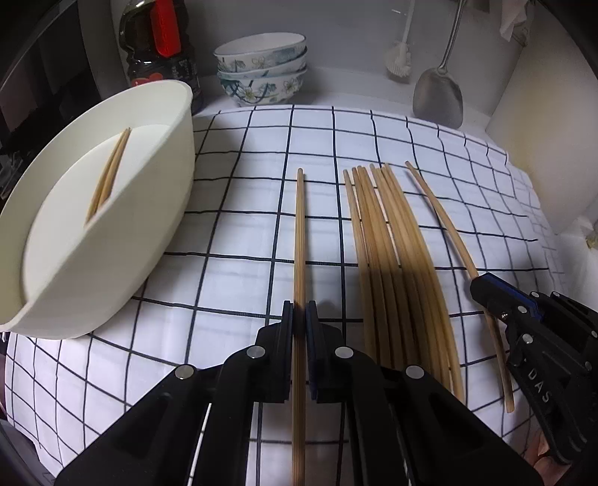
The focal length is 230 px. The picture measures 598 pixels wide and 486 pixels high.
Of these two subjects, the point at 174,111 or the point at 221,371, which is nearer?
the point at 221,371

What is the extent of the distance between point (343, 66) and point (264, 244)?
0.327 metres

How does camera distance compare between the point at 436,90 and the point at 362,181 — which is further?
the point at 436,90

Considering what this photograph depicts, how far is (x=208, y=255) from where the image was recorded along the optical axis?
15.3 centimetres

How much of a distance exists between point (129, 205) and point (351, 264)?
14.0 centimetres

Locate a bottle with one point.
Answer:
(161,49)

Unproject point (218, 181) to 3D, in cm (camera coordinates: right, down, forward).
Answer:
(-7.2, -6.1, 18.9)

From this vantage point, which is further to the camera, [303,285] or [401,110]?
[401,110]

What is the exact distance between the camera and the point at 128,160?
0.175 metres

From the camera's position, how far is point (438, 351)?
12.0cm

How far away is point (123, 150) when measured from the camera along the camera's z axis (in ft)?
0.608

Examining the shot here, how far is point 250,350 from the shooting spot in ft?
0.255

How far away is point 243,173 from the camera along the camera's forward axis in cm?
19.5

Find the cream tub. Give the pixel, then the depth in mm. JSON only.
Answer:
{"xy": [112, 239], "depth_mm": 84}

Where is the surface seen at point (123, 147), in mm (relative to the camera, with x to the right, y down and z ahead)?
(-203, -118, 188)

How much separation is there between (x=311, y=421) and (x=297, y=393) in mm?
23

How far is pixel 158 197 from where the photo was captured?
0.365ft

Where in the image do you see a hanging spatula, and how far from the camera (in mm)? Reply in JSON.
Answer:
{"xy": [439, 94], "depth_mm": 221}

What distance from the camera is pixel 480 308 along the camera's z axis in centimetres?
14.0
